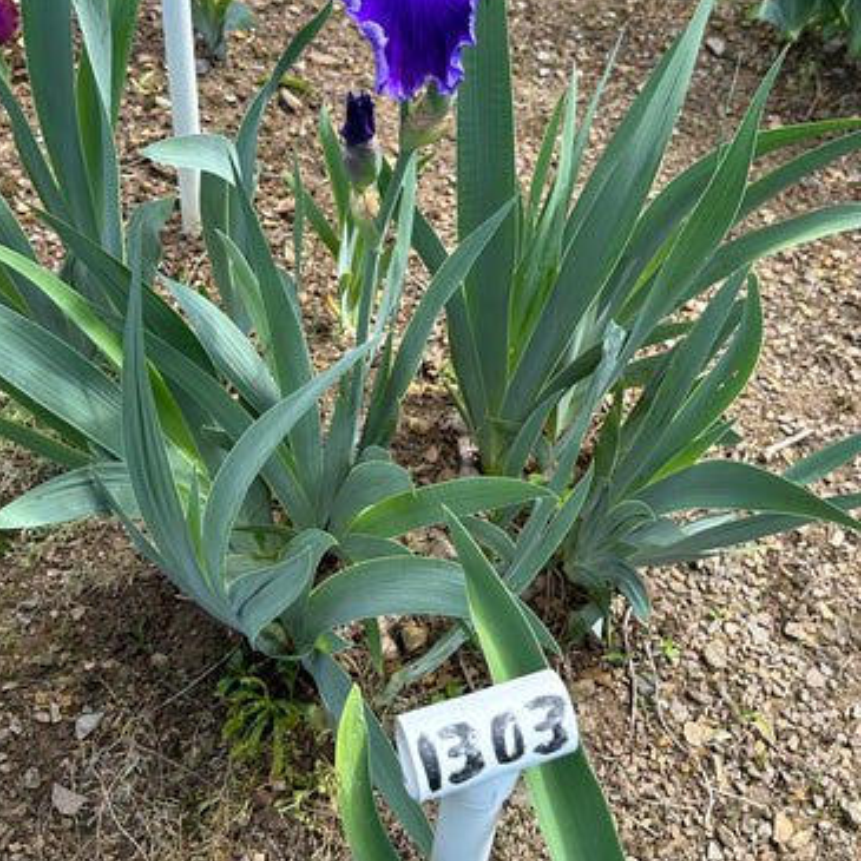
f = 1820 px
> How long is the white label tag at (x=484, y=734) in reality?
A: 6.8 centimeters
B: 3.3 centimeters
A
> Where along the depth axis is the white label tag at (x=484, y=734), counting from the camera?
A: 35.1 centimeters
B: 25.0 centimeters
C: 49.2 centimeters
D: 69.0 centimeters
D
